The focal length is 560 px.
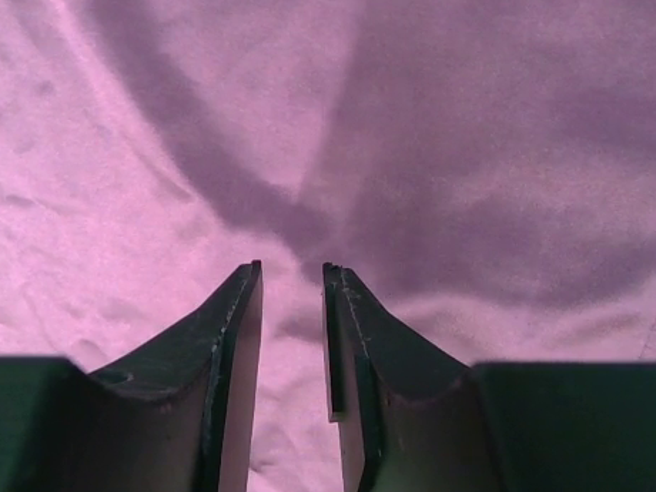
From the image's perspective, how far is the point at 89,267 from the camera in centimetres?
20.7

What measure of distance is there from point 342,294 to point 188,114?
89mm

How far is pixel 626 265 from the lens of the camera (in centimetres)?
15.6

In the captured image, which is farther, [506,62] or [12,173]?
[12,173]

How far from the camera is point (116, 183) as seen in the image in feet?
0.62

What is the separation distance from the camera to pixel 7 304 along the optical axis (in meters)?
0.22

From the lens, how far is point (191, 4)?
161mm

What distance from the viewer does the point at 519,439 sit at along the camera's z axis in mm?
33

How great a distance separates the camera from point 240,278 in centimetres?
13.1

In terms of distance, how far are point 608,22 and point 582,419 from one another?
12.8cm

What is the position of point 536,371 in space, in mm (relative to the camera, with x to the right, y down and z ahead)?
(13, 8, 35)

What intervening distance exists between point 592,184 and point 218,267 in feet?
0.39

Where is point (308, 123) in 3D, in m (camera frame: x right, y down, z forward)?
(-0.006, -0.037, 0.167)

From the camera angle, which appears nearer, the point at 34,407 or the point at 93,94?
the point at 34,407

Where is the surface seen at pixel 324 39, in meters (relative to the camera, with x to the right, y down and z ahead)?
(-0.001, -0.059, 0.156)

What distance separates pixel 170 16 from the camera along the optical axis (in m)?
0.16

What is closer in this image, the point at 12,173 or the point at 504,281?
the point at 504,281

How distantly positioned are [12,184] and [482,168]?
16.7 cm

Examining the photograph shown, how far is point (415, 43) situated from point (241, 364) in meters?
0.10

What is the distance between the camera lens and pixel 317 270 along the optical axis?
7.28 inches

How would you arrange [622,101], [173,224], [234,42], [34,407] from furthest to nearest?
[173,224], [234,42], [622,101], [34,407]

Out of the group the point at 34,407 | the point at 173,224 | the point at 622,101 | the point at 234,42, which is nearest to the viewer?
the point at 34,407

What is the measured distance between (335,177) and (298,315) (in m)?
0.05
